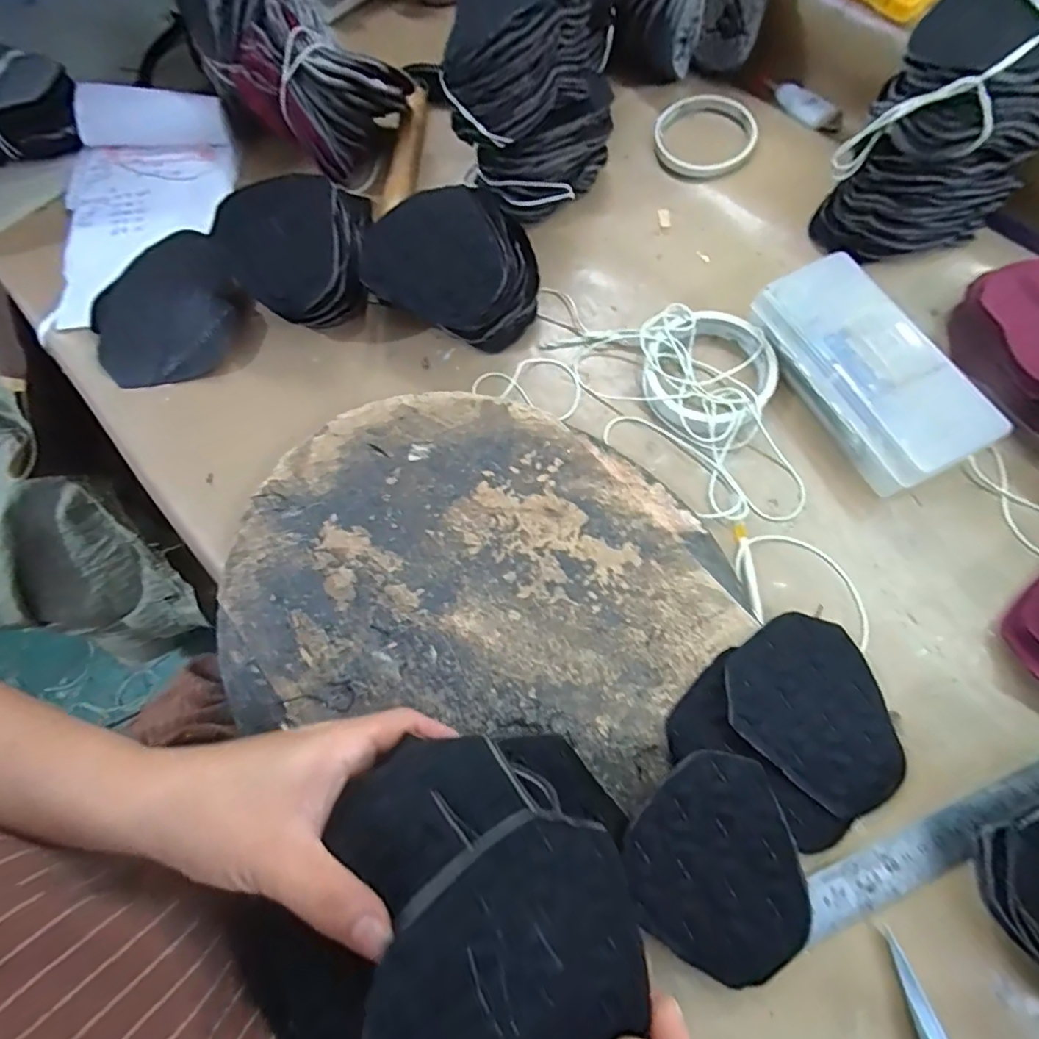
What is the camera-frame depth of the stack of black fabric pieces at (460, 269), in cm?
41.1
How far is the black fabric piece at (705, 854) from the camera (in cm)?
27.5
